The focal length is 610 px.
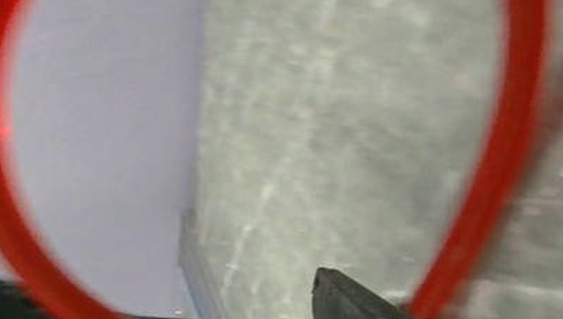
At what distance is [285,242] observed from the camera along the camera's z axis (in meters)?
0.413

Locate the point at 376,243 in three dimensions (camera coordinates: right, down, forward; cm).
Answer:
(4.5, 4.1, 30.5)

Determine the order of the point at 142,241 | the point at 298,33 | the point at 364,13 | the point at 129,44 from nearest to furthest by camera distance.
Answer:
the point at 364,13, the point at 298,33, the point at 129,44, the point at 142,241

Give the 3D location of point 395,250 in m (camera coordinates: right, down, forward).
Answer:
(0.050, 0.042, 0.289)

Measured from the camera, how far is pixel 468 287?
244 millimetres

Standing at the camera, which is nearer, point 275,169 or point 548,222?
point 548,222

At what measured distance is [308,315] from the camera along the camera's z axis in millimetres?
387

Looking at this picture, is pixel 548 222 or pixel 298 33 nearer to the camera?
pixel 548 222

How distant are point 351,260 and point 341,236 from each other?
16 millimetres

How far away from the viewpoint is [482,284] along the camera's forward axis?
0.237m

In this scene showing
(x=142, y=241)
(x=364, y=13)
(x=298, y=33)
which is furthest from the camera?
(x=142, y=241)

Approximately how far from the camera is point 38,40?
539 mm

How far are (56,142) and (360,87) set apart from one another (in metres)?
0.391

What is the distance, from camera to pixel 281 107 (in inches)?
15.89

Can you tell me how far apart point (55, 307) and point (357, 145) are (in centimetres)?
18.8

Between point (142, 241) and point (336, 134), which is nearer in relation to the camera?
point (336, 134)

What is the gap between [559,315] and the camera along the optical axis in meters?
0.205

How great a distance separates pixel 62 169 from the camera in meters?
0.614

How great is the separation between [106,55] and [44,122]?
9.4cm

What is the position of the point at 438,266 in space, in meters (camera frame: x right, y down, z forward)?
(0.058, 0.041, 0.241)

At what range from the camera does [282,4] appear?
15.45 inches

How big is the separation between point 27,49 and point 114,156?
0.144m

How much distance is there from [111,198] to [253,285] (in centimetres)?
24.2
